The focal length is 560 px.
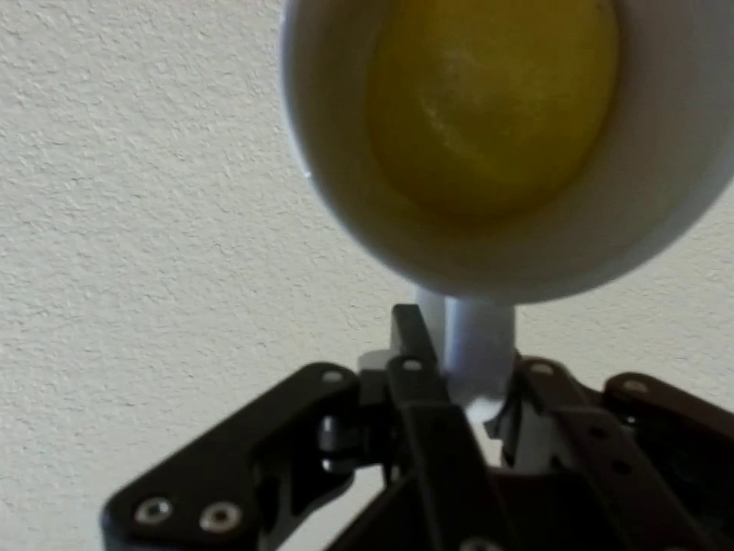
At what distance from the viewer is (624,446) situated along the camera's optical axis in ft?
0.314

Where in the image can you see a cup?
[550, 245]

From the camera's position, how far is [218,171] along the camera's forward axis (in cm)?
40.8

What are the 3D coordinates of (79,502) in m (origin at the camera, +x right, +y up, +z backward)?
(-0.224, -0.176, -0.429)

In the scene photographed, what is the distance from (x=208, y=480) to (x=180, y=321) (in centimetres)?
34.9

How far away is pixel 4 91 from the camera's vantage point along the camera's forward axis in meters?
0.347

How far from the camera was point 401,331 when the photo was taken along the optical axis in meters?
0.151

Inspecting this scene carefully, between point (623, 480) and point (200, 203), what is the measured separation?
14.50 inches

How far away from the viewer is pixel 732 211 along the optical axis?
18.39 inches

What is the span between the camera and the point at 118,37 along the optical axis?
36.6cm

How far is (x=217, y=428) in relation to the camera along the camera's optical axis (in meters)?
0.101

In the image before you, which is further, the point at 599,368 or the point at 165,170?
the point at 599,368

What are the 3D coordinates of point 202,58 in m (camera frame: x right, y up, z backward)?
(-0.115, 0.152, -0.391)

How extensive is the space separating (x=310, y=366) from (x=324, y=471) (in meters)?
0.023

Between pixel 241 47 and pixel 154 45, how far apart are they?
58mm

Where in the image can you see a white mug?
[510, 267]

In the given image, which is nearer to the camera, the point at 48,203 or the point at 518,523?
the point at 518,523

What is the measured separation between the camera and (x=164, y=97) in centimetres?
38.9
